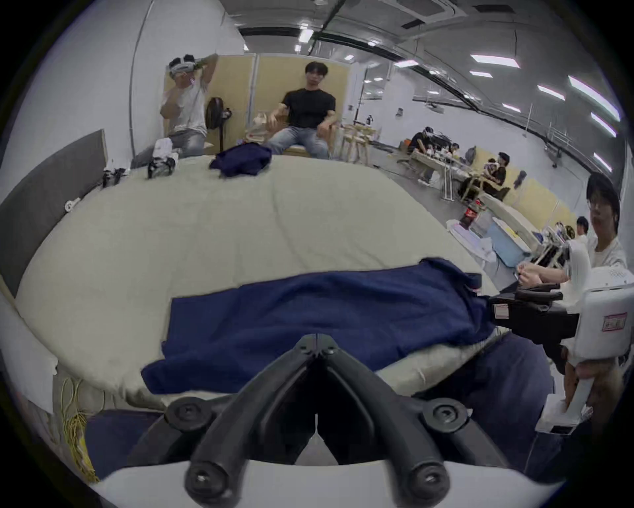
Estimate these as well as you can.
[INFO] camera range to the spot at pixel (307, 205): 22.3 inches
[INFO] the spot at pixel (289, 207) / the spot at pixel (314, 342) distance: 19.1 inches
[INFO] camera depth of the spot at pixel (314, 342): 3.8 inches
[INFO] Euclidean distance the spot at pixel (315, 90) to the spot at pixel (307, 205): 61.4 inches
